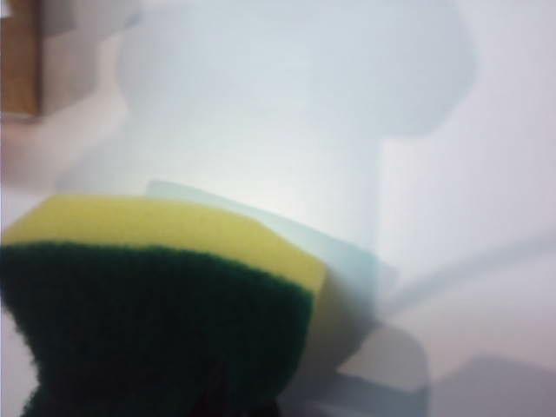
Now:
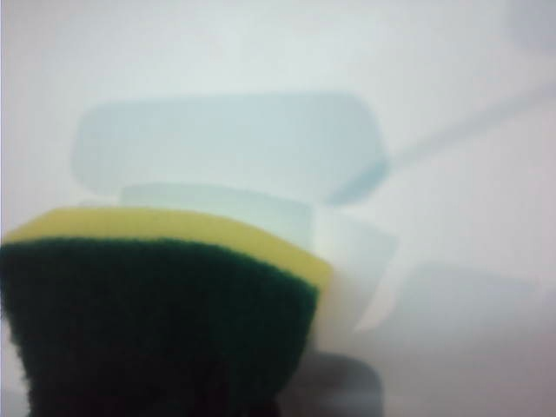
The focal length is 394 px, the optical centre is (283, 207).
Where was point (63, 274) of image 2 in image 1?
moved
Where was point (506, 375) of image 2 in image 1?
out of view
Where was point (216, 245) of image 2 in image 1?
moved
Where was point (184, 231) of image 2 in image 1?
moved
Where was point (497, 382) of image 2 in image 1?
out of view
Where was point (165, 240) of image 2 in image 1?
moved
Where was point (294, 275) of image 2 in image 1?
moved
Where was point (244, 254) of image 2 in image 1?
moved
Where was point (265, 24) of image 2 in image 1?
out of view
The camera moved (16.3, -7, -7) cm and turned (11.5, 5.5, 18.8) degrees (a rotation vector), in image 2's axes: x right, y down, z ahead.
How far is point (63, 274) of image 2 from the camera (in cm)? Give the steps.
In image 1: it moved, so can't triangulate
Estimated depth: about 9.1 cm
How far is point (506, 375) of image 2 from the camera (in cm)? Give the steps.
In image 1: out of view, so can't triangulate
Estimated depth: about 8.2 cm
